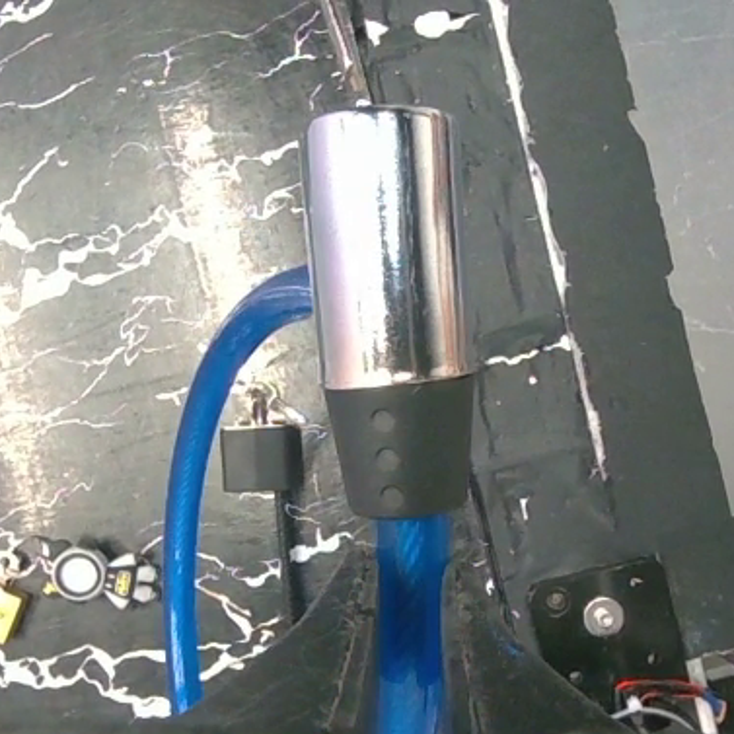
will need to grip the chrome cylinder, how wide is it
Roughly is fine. 0.02 meters
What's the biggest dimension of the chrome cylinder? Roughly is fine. 0.04 meters
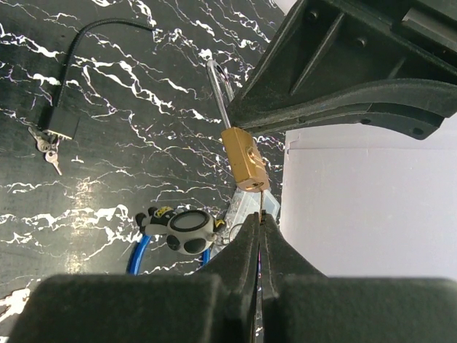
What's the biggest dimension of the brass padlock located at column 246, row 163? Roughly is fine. 0.03 meters
